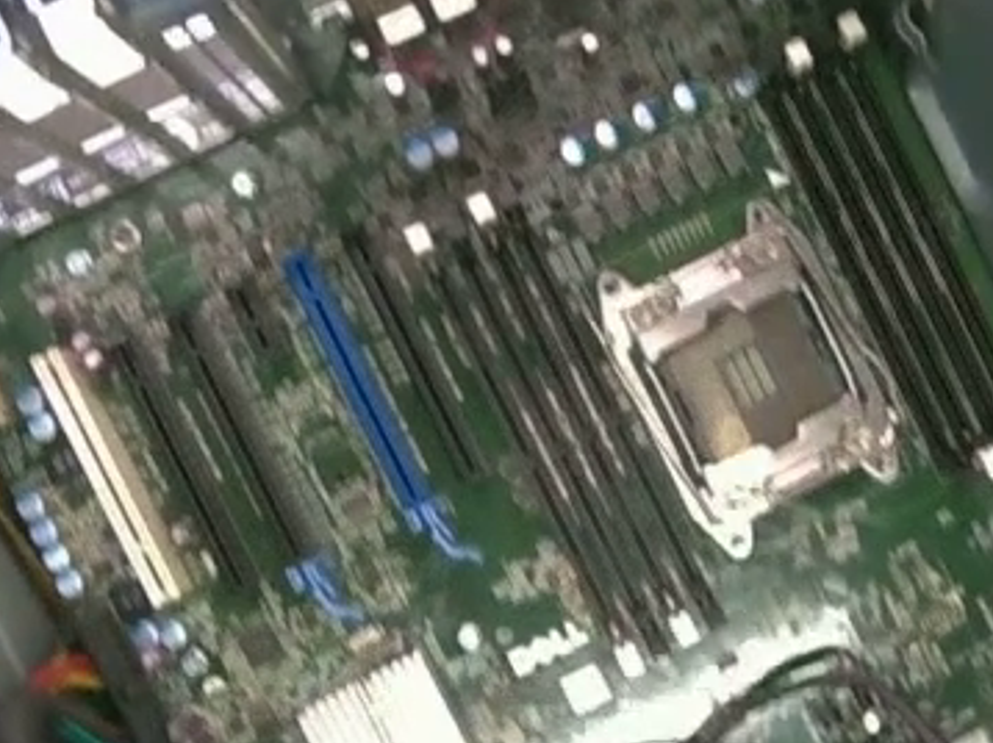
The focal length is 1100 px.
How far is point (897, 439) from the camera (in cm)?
36.9
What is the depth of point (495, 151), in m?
0.361
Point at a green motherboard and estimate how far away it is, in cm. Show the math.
Location: (570, 378)
Edge pixels: (96, 609), (957, 217)
Size in the image = √((957 - 96)² + (609 - 217)²) = 946 px
Actual size ≈ 31.2 cm
Distance = focal length × actual size / size in the image = 1100 × 31.2 / 946 = 36.3 cm
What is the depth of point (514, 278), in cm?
35.8
